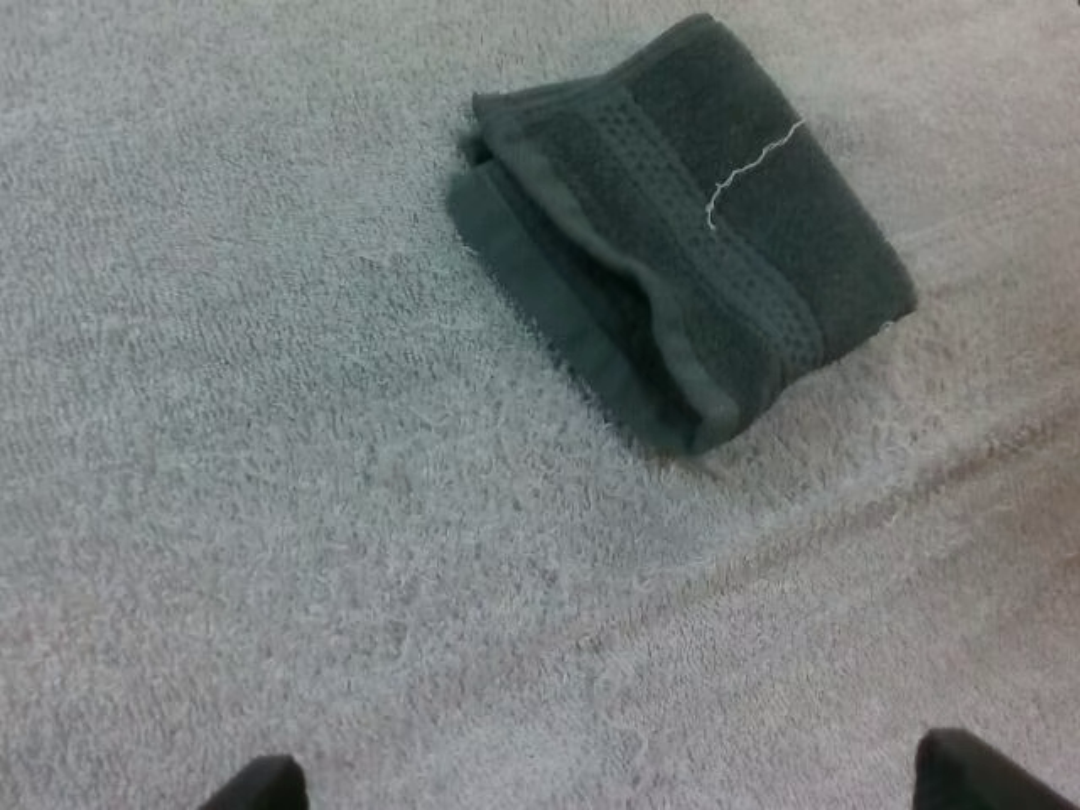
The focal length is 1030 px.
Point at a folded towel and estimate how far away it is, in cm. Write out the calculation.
Location: (692, 235)
Edge pixels: (563, 82), (782, 390)
Apparent size = √((782 − 563)² + (390 − 82)²) = 378 px
Physical size ≈ 12.9 cm
Distance = focal length × physical size / apparent size = 1030 × 12.9 / 378 = 35.2 cm
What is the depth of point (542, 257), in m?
0.328
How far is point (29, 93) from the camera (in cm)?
28.1
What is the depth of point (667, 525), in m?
0.318
